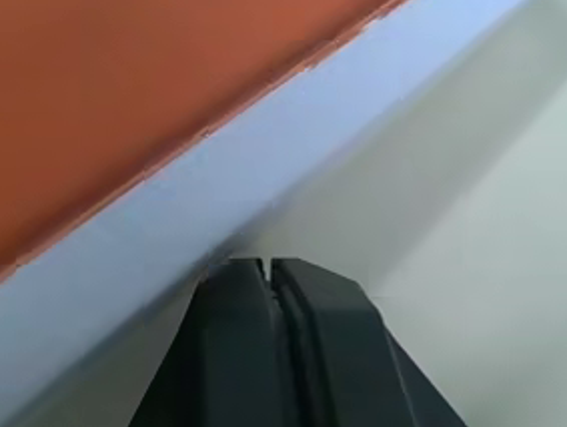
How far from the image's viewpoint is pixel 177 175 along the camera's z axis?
0.082 metres

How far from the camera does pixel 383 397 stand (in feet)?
0.220

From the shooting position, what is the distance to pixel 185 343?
6.9cm

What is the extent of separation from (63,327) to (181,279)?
14 millimetres

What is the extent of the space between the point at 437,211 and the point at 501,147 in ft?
0.076

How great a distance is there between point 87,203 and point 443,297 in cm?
7.1

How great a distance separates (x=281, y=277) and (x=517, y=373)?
0.226ft

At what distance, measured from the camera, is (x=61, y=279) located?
0.243ft

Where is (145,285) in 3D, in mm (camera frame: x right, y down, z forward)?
(-14, 7, 78)

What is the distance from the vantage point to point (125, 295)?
7.7 cm

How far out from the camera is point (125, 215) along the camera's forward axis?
78 millimetres

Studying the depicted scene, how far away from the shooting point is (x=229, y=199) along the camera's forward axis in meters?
0.085

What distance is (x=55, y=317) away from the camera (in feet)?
0.239

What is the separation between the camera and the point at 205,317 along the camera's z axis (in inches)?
2.76

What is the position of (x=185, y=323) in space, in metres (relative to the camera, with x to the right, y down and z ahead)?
(-0.009, 0.010, 0.071)

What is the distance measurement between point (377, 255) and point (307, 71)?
0.046 m

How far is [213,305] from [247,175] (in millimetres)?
20

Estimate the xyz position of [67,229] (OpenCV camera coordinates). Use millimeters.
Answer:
(-22, 2, 78)
